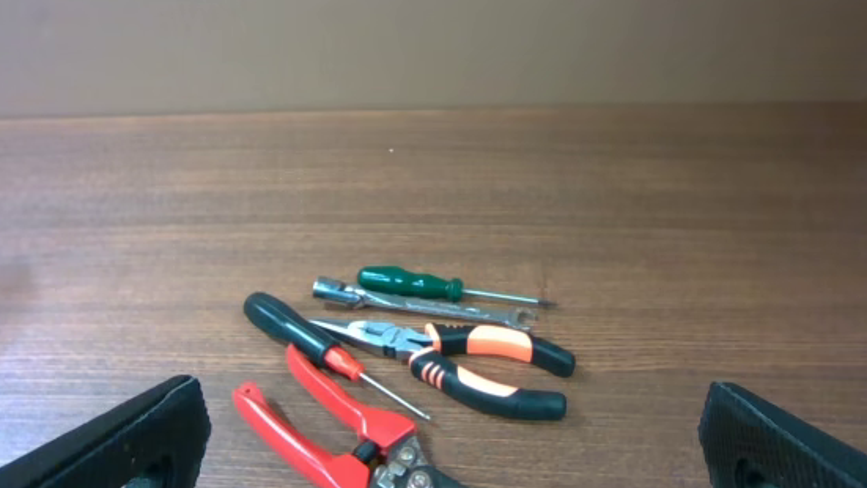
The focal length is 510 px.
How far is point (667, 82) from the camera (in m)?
0.602
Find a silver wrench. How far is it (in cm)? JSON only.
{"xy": [329, 290], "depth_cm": 34.3}
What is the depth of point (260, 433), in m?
0.259
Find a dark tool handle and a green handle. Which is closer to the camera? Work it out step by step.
Dark tool handle: pixel (512, 402), depth ≈ 26.9 cm
Green handle: pixel (383, 279), depth ≈ 34.4 cm
Comparison: 26.9 < 34.4
Closer to the camera: dark tool handle
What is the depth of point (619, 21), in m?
0.560
